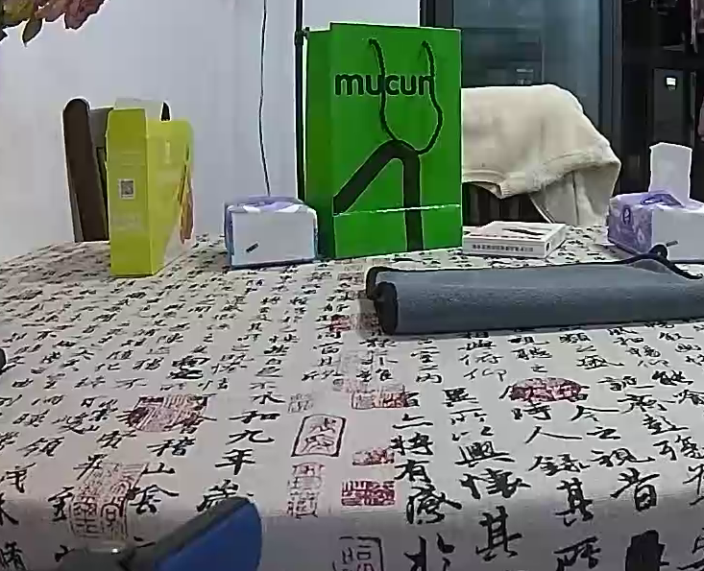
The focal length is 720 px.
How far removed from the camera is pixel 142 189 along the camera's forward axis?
0.752 metres

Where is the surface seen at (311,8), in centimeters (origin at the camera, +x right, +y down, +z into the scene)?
(-15.1, -86.6, 214.1)

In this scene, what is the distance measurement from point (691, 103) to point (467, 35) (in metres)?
1.558

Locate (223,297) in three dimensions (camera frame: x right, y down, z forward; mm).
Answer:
(-117, 10, 646)

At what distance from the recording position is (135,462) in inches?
12.77

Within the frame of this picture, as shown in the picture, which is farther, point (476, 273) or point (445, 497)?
point (476, 273)

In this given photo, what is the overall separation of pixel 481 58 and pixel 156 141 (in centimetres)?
180.7

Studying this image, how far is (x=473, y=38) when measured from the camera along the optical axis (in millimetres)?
2323

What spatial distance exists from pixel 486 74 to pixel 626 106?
3.903ft

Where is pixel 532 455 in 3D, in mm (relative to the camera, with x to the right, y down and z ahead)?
(80, 76, 308)

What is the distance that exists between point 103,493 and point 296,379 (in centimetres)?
15.8

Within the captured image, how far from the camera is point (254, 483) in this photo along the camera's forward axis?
300 millimetres

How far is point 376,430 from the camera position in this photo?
34.8 cm

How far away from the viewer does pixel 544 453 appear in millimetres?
307

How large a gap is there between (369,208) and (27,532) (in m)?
0.590

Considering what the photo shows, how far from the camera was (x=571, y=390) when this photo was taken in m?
0.385

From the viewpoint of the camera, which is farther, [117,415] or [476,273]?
[476,273]

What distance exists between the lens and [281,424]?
14.19 inches

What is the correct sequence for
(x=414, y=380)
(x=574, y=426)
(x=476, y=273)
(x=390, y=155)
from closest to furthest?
(x=574, y=426)
(x=414, y=380)
(x=476, y=273)
(x=390, y=155)

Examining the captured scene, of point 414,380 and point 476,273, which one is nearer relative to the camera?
point 414,380

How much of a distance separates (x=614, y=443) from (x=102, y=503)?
232 mm

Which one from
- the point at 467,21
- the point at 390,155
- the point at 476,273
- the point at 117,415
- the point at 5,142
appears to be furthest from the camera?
the point at 467,21

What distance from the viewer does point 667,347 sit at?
1.450ft
